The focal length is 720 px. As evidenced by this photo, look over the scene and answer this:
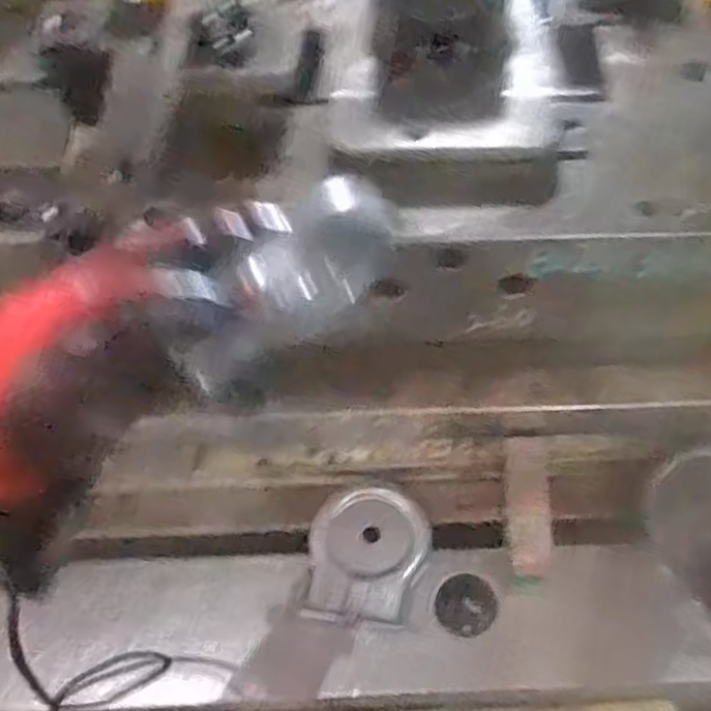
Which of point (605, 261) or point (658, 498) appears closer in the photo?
point (605, 261)

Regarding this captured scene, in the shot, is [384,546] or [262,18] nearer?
[262,18]

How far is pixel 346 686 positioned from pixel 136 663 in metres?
0.164

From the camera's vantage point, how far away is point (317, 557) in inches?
23.58

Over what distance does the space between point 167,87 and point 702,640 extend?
57.3cm

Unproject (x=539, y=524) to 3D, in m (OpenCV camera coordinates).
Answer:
(0.137, 0.126, 0.509)

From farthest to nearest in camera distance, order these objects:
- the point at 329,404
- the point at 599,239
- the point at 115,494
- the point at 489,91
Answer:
the point at 115,494 > the point at 329,404 > the point at 489,91 > the point at 599,239

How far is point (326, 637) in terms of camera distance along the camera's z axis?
1.888 ft

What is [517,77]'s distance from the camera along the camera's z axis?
0.499 m

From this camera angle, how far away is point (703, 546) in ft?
1.800

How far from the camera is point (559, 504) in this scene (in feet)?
1.918

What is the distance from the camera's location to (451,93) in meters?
0.478

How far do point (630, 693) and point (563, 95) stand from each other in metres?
0.472

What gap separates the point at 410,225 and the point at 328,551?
295 millimetres

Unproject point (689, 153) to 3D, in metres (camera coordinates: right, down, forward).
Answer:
(0.222, -0.133, 0.464)

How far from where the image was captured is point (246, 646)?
0.581 meters

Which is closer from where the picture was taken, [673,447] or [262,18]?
[262,18]

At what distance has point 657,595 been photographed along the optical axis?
55.8 cm

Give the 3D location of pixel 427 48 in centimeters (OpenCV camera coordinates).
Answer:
(5.1, -19.8, 49.5)

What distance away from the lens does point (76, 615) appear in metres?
0.606

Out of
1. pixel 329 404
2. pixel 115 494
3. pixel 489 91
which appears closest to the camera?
pixel 489 91

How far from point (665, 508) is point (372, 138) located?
1.222 ft

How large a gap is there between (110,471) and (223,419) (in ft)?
0.395
